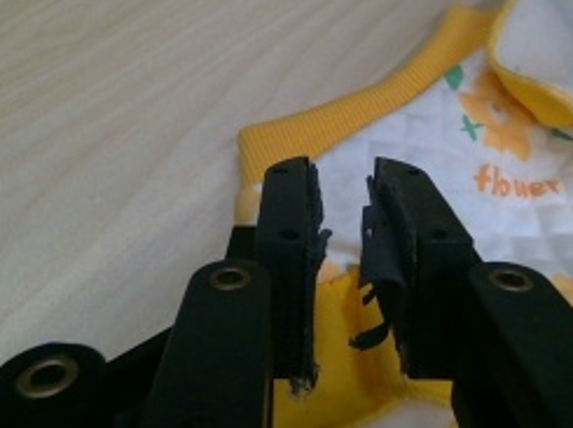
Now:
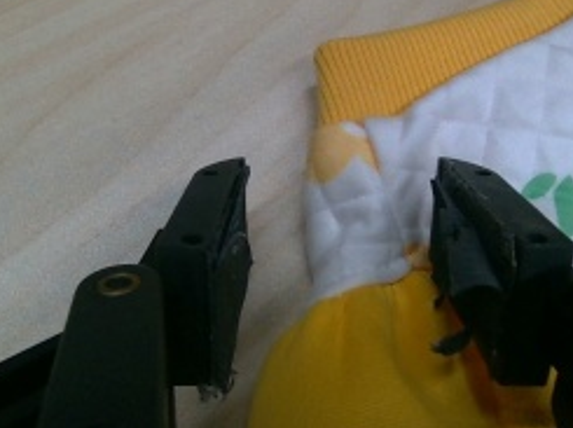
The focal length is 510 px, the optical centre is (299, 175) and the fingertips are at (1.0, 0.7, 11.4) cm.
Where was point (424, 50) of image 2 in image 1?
[317, 125]
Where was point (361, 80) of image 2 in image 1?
[270, 153]
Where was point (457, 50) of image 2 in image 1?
[341, 123]
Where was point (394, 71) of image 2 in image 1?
[295, 143]
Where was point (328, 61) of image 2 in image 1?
[246, 142]
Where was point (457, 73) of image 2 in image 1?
[340, 140]
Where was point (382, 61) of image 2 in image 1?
[286, 137]
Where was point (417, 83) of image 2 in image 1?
[312, 150]
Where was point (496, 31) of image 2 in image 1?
[370, 107]
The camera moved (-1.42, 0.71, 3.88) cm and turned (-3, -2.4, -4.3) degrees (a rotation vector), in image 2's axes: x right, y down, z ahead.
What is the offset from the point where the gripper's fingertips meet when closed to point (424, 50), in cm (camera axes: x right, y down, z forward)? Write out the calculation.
Same point in image 1: (317, 125)
Lens distortion: small
Corrected for the turn = (317, 125) rotated by (3, 2.4, 4.3) degrees = (343, 100)
Disparity in x = 343 - 424 = -81 px
Pixels from centre = 343 - 299 = 44 px
Depth = (focal length * move right - pixels from centre * move ahead) / disparity = (510 * (-1.42) - 44 * 3.88) / (-81) = (-724.2 - 170.72) / (-81) = -894.92 / (-81) = 11.0 cm
Right of the camera = (x - centre x) * depth / focal length = (424 - 299) * 11.0 / 510 = 2.7 cm
Down from the camera = (y - centre y) * depth / focal length = (50 - 175) * 11.0 / 510 = -2.7 cm
From the fingertips = (right, down, depth) - fingertips = (2.7, -2.7, 11.0) - (1.0, 0.7, 11.4) = (1.7, -3.4, -0.4) cm
Would the fingertips close on that exact spot? no
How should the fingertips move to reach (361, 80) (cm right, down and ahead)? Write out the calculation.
Same point in image 1: (270, 153)
Lens distortion: small
Corrected for the turn = (270, 153) rotated by (3, 2.4, 4.3) degrees = (294, 125)
Disparity in x = 294 - 361 = -67 px
Pixels from centre = 294 - 299 = -5 px
Depth = (focal length * move right - pixels from centre * move ahead) / disparity = (510 * (-1.42) - (-5) * 3.88) / (-67) = (-724.2 - (-19.4)) / (-67) = -704.8 / (-67) = 10.5 cm
Right of the camera = (x - centre x) * depth / focal length = (361 - 299) * 10.5 / 510 = 1.3 cm
Down from the camera = (y - centre y) * depth / focal length = (80 - 175) * 10.5 / 510 = -2.0 cm
From the fingertips = (right, down, depth) - fingertips = (1.3, -2.0, 10.5) - (1.0, 0.7, 11.4) = (0.3, -2.7, -0.9) cm
Would the fingertips close on that exact spot? no
